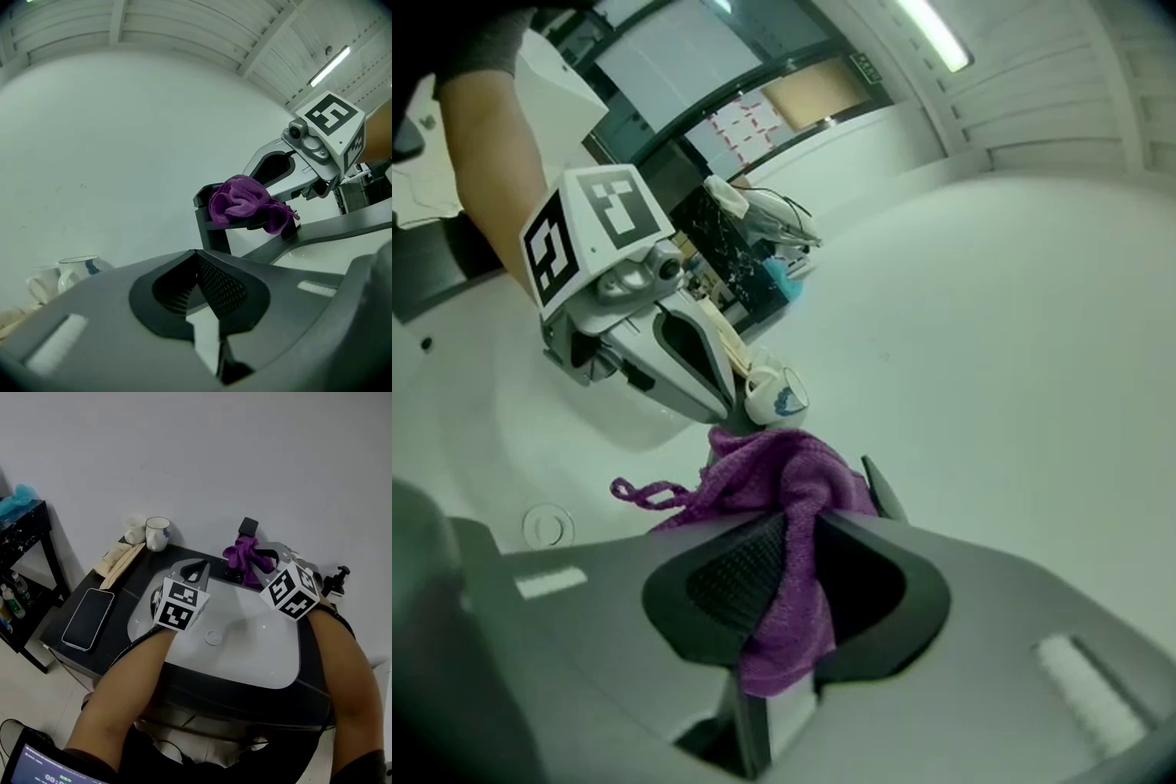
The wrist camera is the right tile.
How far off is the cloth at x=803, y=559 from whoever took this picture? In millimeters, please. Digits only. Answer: 96
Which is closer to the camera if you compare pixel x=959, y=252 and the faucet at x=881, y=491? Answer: faucet at x=881, y=491
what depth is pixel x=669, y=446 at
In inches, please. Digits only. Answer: 12.4
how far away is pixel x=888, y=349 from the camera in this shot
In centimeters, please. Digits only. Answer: 38.1
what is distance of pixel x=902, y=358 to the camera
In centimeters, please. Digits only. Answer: 34.9
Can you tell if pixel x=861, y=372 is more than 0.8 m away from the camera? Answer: No
